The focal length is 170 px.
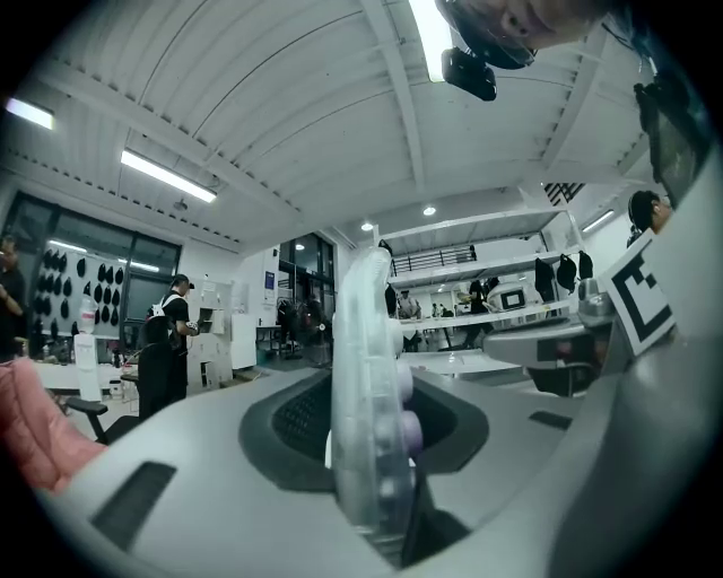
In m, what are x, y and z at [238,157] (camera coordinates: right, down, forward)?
(-1.363, -1.435, 1.368)

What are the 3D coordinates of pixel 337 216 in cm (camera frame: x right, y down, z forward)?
(-37.2, -107.9, 248.9)

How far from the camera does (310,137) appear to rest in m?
1.352

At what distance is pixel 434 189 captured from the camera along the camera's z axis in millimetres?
1996

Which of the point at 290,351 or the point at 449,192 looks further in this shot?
the point at 290,351

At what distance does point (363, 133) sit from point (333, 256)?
675.8cm

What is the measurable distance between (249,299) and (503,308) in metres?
4.388

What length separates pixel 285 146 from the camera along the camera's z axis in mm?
1398

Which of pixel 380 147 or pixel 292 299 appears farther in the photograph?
pixel 292 299

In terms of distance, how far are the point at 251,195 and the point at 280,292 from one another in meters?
3.302

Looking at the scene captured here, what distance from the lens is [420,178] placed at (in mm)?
1803

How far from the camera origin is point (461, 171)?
1.846 metres

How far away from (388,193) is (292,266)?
13.627 feet

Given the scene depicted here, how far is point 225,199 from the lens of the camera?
1.938 metres

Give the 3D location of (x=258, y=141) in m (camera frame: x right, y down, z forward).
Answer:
(-1.057, -1.483, 1.258)

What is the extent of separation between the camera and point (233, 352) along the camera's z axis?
8.310 feet

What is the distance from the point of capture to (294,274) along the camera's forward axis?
536.9cm

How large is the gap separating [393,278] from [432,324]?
503mm

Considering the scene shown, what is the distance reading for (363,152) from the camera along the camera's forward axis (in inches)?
64.03

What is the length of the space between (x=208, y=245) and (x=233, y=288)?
1020 millimetres

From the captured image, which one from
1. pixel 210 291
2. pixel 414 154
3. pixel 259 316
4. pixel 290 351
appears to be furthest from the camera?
pixel 290 351

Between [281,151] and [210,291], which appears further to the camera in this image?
[210,291]

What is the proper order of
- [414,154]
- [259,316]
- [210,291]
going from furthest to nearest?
1. [259,316]
2. [210,291]
3. [414,154]
